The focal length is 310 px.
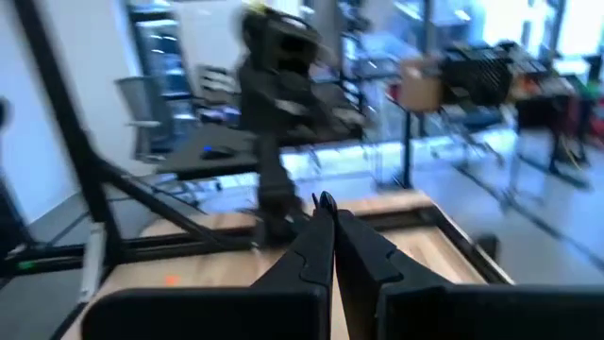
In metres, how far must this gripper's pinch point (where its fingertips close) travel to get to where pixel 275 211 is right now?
0.550

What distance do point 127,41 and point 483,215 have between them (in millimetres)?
3602

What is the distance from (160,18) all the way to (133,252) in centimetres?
328.6

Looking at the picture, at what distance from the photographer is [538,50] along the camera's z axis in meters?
3.421

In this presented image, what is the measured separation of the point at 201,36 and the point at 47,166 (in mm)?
1915

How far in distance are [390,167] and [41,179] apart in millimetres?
3346

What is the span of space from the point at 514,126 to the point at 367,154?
5.111 ft

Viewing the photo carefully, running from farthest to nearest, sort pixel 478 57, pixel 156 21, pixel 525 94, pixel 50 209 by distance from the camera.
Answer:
1. pixel 156 21
2. pixel 50 209
3. pixel 525 94
4. pixel 478 57

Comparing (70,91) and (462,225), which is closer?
(70,91)

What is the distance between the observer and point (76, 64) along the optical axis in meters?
2.919

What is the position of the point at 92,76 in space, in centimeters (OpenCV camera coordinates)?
(-213.1, -91.3, 298.3)

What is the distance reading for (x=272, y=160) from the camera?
2.147ft

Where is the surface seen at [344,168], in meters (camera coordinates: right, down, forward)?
(0.394, -0.012, 3.268)

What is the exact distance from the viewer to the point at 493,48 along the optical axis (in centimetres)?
205.0

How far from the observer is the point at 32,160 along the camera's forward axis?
270.7 cm

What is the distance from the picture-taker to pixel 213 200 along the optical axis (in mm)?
2850

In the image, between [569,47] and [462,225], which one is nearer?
[462,225]

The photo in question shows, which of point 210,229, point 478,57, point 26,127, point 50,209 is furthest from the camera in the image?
point 50,209

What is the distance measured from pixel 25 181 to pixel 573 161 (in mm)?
5072

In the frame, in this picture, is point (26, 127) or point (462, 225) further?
point (26, 127)

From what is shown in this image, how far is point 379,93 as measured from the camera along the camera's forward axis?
3545 mm

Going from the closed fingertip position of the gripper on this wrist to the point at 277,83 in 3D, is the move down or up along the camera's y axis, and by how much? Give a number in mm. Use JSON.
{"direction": "up", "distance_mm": 111}

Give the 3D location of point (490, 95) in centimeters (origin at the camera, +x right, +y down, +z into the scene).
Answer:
(130.1, -52.7, 216.7)

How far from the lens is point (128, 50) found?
3030 mm

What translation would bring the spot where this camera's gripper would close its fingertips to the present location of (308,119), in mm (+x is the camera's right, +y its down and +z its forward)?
(-10, -72, 220)

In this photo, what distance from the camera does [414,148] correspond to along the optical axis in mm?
3567

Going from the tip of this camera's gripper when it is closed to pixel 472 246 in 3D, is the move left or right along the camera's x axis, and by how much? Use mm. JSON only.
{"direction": "right", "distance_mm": 310}
